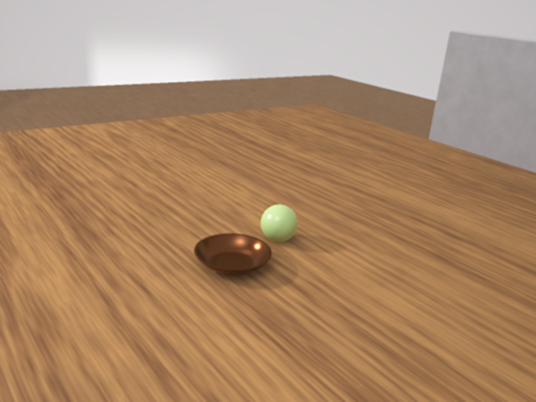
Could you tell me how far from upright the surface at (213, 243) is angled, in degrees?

41

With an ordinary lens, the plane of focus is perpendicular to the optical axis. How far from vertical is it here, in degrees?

22

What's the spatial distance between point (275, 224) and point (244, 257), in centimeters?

5.9

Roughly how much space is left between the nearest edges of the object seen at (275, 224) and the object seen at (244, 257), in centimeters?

2.3

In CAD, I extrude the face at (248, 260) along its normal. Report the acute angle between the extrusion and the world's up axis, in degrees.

2

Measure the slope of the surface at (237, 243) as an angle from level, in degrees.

44

